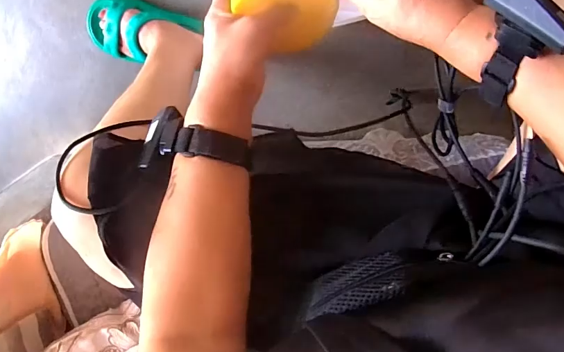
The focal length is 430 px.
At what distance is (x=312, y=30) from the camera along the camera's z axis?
40.2cm

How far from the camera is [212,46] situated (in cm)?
37.3

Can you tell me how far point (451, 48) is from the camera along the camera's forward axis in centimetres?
30.2

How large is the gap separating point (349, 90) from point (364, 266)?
1.648 feet

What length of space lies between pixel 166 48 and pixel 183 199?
1.276 feet

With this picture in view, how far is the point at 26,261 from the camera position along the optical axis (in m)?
0.468

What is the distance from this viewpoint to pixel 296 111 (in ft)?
2.677

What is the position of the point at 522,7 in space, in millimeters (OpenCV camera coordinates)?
(160, -118, 239)

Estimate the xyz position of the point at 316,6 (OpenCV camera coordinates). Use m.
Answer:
(0.033, -0.165, 0.390)

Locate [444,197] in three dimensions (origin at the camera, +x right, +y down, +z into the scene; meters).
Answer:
(0.150, 0.018, 0.373)

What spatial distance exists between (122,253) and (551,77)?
0.378 m

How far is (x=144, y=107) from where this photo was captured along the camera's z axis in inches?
19.99

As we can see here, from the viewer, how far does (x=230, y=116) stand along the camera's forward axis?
0.366 m

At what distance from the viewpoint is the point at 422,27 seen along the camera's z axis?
308 millimetres

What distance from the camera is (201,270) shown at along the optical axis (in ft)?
1.064

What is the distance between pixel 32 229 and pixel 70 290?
3.77 inches
